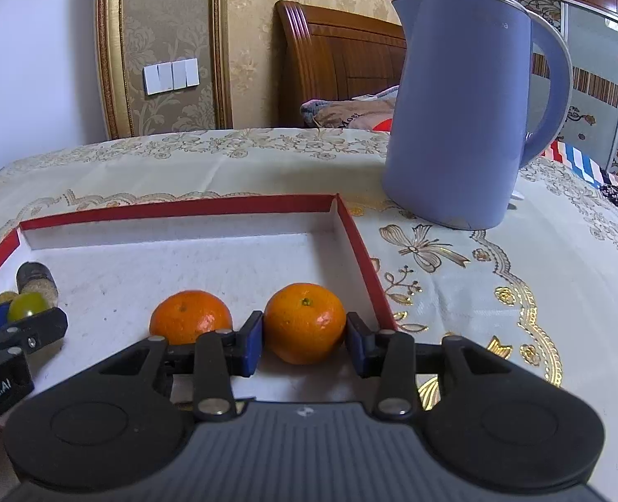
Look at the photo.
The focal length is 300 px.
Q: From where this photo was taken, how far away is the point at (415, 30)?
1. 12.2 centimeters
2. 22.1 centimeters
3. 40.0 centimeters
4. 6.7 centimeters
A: 2.
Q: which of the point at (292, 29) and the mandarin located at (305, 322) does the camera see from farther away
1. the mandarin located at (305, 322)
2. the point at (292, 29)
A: 2.
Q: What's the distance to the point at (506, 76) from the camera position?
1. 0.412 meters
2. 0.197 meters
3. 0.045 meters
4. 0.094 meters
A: 2.
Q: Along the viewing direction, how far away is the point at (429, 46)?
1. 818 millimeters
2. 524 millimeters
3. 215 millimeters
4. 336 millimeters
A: 3.
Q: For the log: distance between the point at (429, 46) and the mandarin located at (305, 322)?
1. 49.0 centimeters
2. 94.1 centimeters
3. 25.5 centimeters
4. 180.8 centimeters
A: 3.
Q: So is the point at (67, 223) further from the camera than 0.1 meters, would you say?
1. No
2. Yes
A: 2.
